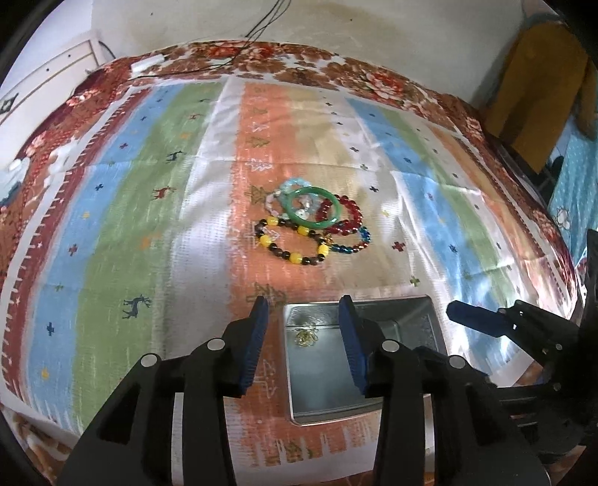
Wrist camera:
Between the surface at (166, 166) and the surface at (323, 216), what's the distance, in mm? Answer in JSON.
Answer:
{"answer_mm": 254}
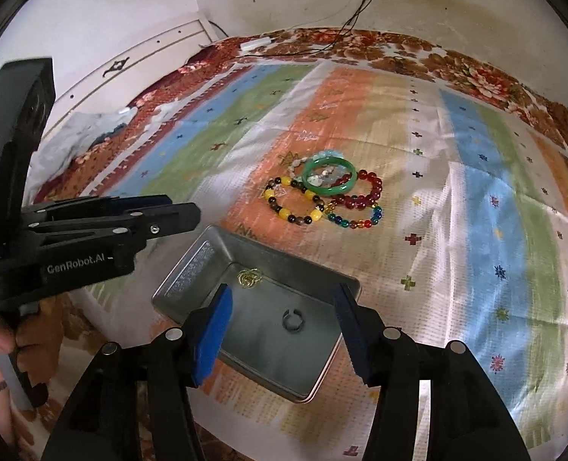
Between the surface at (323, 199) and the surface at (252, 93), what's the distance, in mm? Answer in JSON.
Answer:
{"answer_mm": 406}
